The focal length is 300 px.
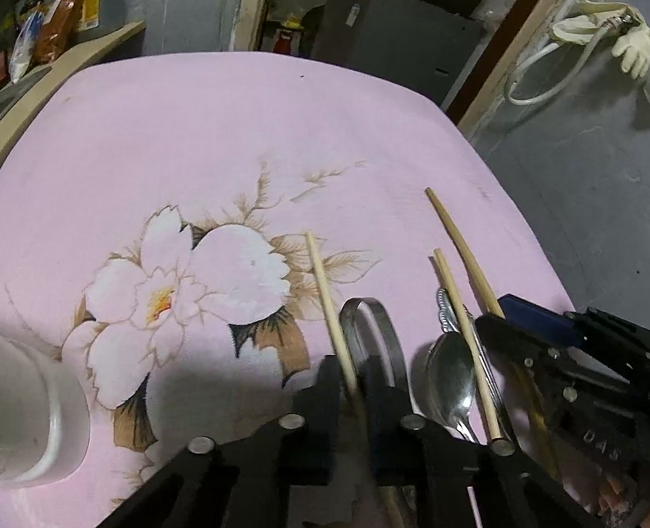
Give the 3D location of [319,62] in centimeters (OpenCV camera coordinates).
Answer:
(-1.1, -23.2, 28.0)

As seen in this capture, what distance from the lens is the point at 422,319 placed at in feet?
0.47

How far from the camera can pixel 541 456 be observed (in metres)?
0.10

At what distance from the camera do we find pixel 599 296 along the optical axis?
49.0 centimetres

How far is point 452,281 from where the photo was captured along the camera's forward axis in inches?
6.09

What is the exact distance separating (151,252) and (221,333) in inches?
2.14

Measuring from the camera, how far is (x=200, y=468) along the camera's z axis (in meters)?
0.05

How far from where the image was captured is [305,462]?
6.2 centimetres

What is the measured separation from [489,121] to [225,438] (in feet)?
3.28

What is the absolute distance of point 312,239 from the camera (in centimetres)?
15.2

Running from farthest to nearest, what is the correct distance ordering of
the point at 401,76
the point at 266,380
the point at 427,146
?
1. the point at 401,76
2. the point at 427,146
3. the point at 266,380

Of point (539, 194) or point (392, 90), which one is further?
point (539, 194)

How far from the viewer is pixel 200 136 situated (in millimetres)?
173

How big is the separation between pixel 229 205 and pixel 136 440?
0.12 meters

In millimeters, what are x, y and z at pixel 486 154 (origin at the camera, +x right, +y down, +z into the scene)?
(540, -391, 849)

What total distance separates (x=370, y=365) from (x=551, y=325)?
11.7 cm

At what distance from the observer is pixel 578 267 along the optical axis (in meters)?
0.56

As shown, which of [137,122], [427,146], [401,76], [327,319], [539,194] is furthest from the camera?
[401,76]

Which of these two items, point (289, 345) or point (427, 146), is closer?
point (289, 345)

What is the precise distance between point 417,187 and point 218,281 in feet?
0.49

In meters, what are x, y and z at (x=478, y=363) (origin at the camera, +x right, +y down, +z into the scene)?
(0.077, 0.049, 0.128)

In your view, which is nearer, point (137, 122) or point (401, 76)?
point (137, 122)

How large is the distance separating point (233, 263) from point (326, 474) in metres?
0.10
